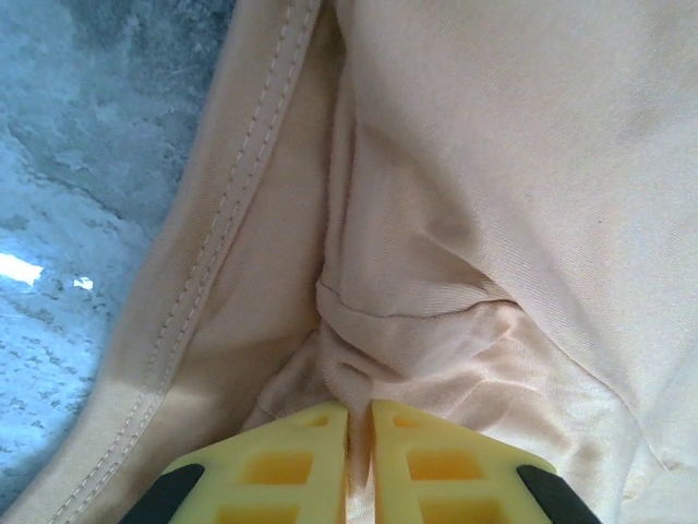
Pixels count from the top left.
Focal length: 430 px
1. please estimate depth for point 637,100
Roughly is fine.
Approx. 10 centimeters.
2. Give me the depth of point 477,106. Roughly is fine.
Approx. 9 centimeters.
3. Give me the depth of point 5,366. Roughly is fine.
Approx. 8 centimeters.
